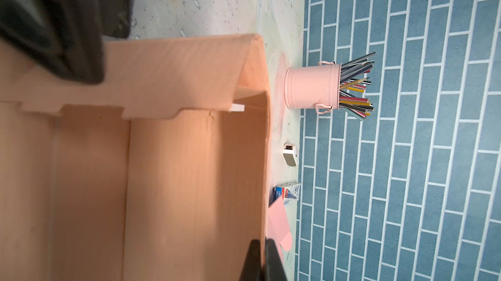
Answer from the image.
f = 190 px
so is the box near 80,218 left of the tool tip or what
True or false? True
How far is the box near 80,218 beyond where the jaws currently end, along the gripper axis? Estimated 1.7 centimetres.
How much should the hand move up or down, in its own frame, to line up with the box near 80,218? The box near 80,218 is 0.3 centimetres up.
